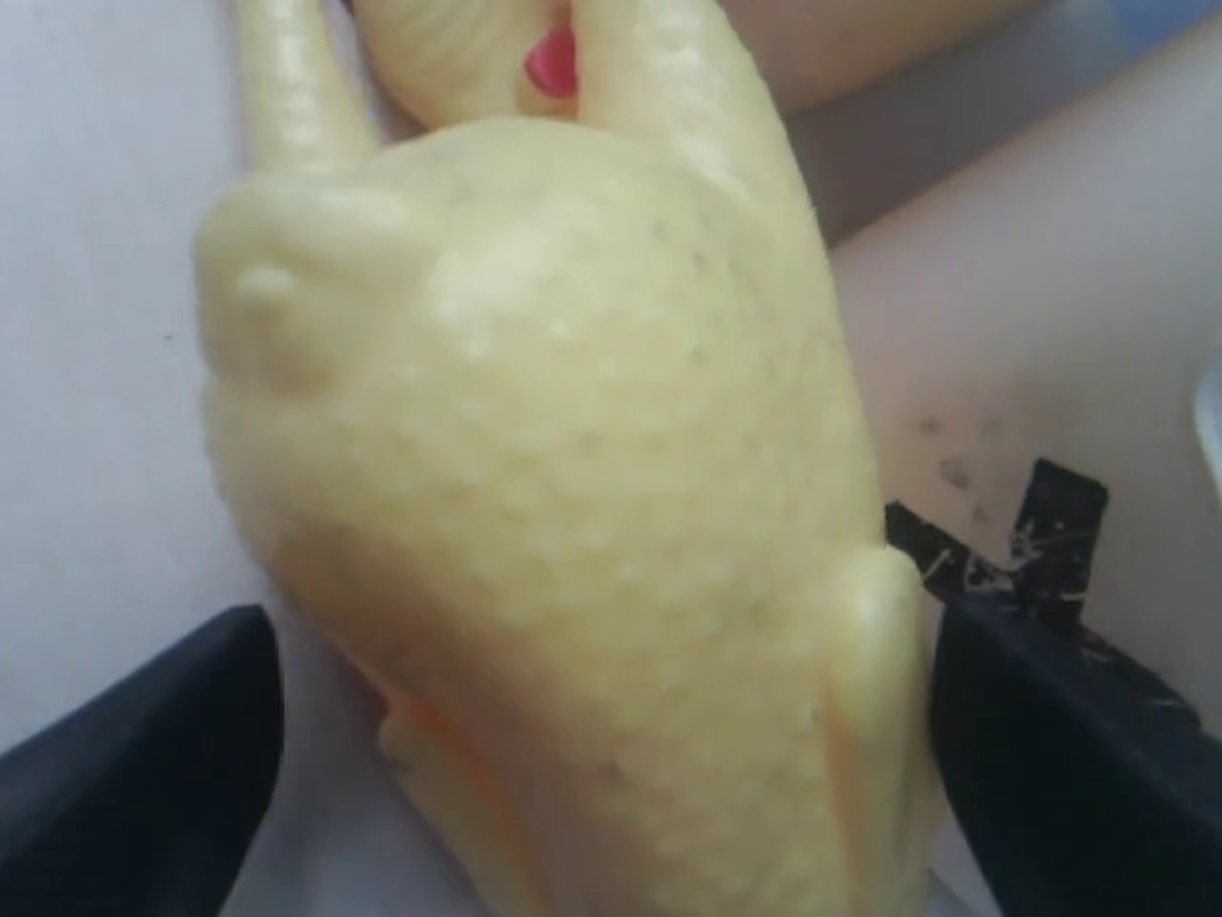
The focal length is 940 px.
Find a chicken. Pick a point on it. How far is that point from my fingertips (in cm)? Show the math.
Where the fingertips would meet: at (603, 668), depth ≈ 12.0 cm
Chicken: at (541, 447), depth ≈ 9.0 cm
Ahead = object depth - fingertip depth = 9.0 - 12.0 = -3.0 cm
Right of the fingertips ≈ -0.6 cm
Down from the fingertips ≈ -2.9 cm
Total distance = √(ahead² + right² + down²) = √((-3.0)² + (-0.6)² + (-2.9)²) = 4.2 cm
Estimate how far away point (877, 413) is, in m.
0.17
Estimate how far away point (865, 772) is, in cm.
10.4
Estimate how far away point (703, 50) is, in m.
0.12
